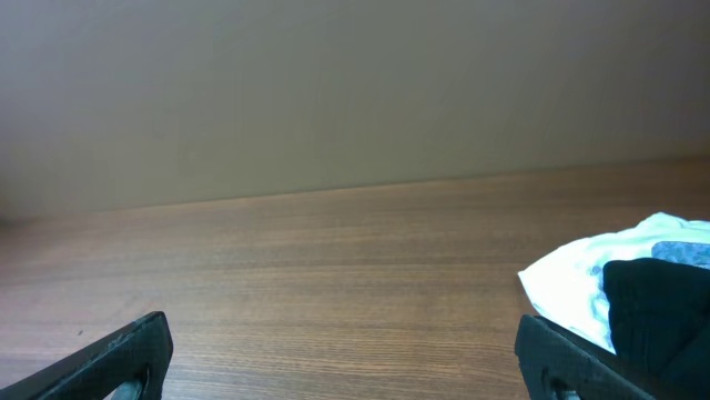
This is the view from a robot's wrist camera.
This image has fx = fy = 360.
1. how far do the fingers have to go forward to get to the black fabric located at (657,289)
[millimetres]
157 mm
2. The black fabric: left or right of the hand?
Right
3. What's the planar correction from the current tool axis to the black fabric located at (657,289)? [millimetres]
Right by 241 mm; down by 111 mm
